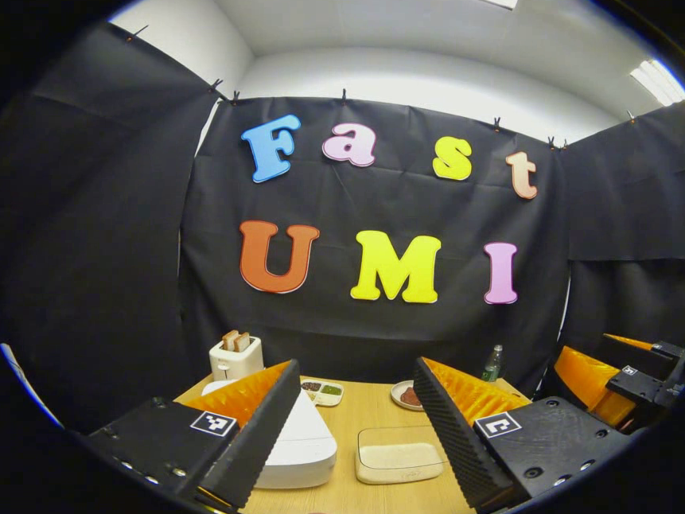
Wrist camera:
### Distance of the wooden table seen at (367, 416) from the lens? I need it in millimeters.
~575mm

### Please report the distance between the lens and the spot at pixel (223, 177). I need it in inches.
~36.0in

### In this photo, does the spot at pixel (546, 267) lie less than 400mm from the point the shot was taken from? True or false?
false

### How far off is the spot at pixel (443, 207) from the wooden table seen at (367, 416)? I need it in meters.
~0.856m

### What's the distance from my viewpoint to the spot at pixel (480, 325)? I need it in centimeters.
~86.7cm

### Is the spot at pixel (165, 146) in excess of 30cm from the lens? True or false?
true

